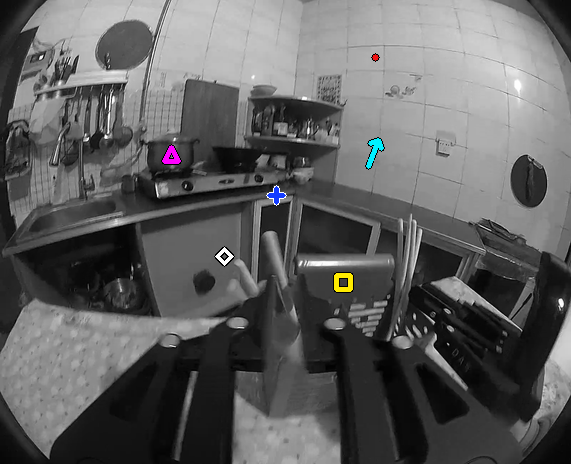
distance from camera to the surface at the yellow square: 0.20 metres.
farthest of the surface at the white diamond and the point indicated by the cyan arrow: The point indicated by the cyan arrow.
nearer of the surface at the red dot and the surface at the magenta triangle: The surface at the magenta triangle.
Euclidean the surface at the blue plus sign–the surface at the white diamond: 0.44 metres.
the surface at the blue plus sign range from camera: 1.22 metres.
